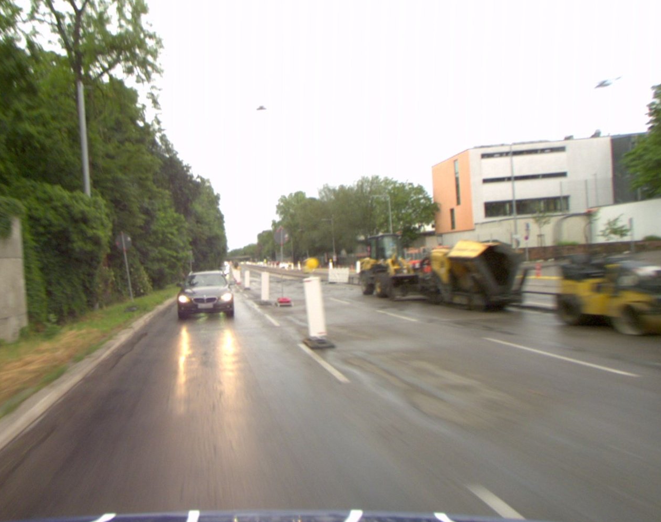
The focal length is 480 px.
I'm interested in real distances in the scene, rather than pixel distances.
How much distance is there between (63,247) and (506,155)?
62.0m

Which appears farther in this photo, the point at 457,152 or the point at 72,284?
the point at 457,152

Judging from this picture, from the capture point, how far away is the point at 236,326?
40.3 feet

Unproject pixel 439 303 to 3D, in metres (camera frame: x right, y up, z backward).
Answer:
(3.25, -1.43, -17.57)

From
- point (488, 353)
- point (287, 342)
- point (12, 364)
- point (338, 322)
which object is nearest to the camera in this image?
point (12, 364)

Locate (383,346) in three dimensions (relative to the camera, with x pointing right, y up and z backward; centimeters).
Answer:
(82, -158, -947)

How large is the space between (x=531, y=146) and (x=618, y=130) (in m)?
9.86

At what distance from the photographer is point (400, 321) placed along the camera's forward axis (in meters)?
13.2

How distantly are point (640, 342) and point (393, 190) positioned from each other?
66387mm

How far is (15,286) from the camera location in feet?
34.7

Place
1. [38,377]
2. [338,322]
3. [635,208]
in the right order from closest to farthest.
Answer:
[38,377], [338,322], [635,208]

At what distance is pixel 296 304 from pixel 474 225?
2090 inches

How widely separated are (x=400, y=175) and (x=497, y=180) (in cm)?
1509

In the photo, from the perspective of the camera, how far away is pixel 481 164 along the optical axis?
6714 centimetres

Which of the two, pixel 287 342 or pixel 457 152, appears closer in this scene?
pixel 287 342

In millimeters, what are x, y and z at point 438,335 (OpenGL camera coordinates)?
(2032, -1554, -11000)

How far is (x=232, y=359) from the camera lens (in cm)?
813

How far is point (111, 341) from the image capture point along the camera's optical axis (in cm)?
921

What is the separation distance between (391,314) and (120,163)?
22759 mm

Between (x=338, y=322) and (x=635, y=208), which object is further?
(x=635, y=208)

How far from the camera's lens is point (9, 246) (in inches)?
412

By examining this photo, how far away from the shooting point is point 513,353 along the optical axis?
8969mm

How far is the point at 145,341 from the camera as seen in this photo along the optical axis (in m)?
10.2
